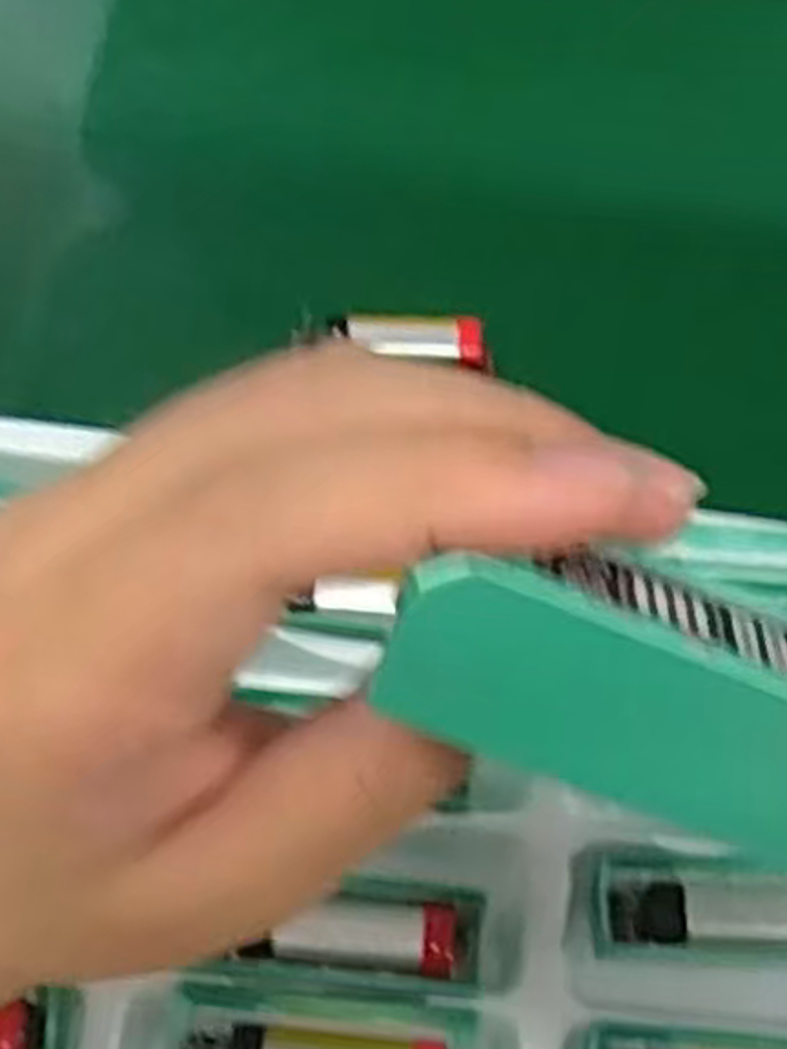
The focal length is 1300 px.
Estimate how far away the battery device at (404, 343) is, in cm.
45.9
